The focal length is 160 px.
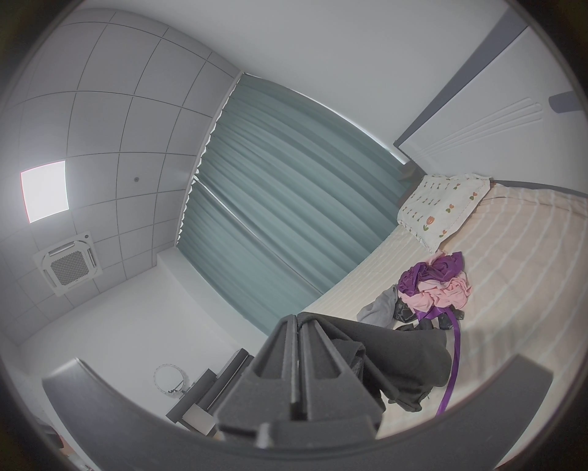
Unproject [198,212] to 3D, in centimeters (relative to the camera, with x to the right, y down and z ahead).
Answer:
(-155.2, -38.8, 234.1)

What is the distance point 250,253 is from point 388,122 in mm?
2105

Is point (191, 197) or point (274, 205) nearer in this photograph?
point (274, 205)

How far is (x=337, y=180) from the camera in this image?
153.9cm

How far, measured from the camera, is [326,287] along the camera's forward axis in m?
1.94

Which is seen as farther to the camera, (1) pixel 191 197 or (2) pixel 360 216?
(1) pixel 191 197

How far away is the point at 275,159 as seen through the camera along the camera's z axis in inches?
66.27

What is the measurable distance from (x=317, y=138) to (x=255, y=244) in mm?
1501

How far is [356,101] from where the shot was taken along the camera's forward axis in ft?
2.77

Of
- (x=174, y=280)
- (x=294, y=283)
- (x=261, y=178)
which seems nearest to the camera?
(x=261, y=178)

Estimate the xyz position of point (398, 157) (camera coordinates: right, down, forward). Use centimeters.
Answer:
(98.1, -73.6, 122.5)

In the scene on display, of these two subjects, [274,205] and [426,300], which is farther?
[274,205]

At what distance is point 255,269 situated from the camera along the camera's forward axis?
2236mm

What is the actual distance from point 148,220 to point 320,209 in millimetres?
2540

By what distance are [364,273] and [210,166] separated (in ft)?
7.67

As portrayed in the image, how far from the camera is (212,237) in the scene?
7.824 ft

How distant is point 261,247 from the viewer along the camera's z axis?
2.09 meters

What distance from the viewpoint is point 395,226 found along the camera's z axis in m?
1.46

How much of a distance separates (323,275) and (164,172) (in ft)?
8.28

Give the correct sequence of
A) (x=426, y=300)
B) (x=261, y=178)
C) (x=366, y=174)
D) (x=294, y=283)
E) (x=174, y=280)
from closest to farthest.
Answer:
(x=426, y=300) → (x=366, y=174) → (x=261, y=178) → (x=294, y=283) → (x=174, y=280)

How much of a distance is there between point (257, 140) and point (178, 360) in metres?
3.43

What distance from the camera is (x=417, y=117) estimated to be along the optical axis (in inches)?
20.54

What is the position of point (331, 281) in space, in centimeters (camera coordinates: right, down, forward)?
(46.6, 56.9, 188.8)
